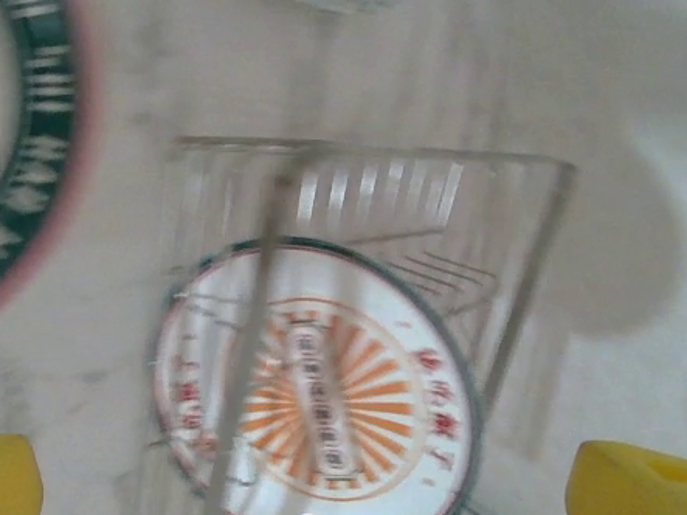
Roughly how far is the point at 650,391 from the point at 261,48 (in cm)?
51.6

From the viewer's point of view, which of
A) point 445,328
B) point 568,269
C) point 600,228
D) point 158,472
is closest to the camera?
point 445,328

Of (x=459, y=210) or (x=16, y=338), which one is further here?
(x=459, y=210)

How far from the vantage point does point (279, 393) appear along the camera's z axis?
31.5cm

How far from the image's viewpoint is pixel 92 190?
0.279 metres

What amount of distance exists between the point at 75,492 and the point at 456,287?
0.422 meters

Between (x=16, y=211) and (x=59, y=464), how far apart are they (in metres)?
0.163

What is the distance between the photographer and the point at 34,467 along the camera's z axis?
0.089 m

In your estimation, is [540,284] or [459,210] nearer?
[459,210]

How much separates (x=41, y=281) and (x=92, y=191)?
0.160ft

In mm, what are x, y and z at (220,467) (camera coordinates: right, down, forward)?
(-54, 92, 258)

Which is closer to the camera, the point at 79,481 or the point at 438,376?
the point at 438,376

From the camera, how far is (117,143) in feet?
0.923

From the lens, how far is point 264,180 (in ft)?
1.211

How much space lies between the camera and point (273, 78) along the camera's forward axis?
13.60 inches

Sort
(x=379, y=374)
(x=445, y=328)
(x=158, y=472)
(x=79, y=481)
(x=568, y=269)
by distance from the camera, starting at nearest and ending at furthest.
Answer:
(x=445, y=328), (x=379, y=374), (x=79, y=481), (x=158, y=472), (x=568, y=269)

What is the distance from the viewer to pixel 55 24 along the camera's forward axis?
0.217 meters

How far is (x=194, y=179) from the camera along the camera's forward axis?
1.067 feet

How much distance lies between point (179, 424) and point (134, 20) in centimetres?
20.9

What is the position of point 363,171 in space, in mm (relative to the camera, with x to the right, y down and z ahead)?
(14, -62, 447)

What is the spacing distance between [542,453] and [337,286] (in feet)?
1.998

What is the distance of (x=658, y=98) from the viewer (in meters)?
0.480

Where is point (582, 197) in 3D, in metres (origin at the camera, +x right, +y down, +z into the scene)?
(0.213, -0.053, 0.564)
